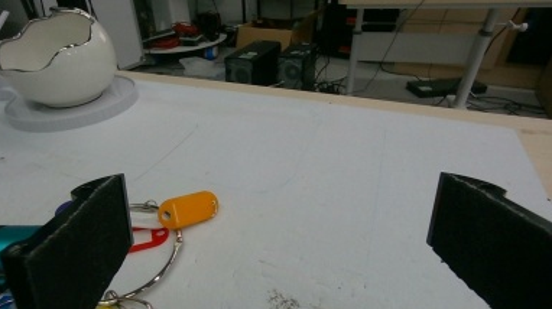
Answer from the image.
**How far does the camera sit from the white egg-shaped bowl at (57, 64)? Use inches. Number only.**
13.6

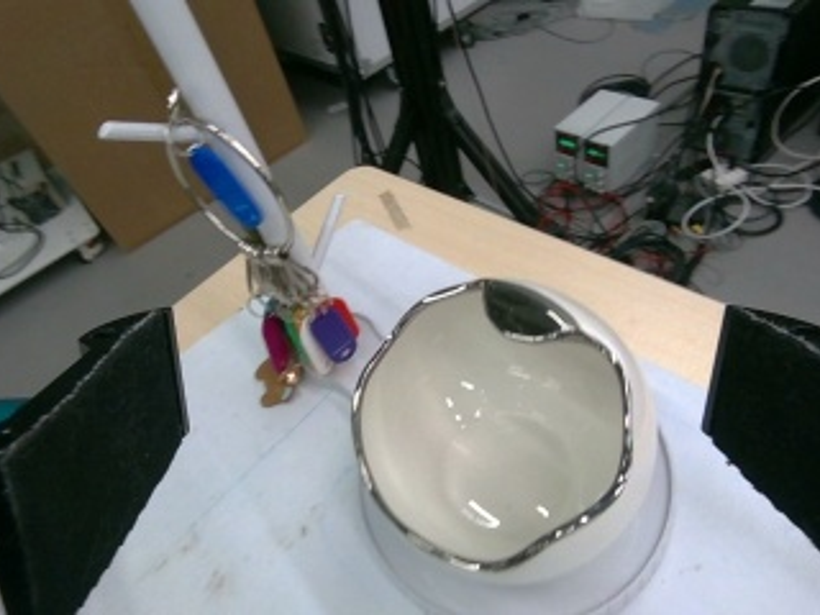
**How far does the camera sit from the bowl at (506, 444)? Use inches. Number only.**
11.9

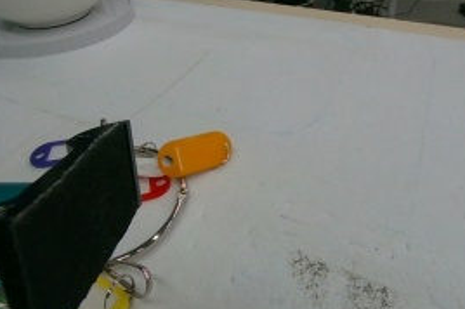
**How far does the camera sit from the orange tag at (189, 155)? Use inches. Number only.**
8.8

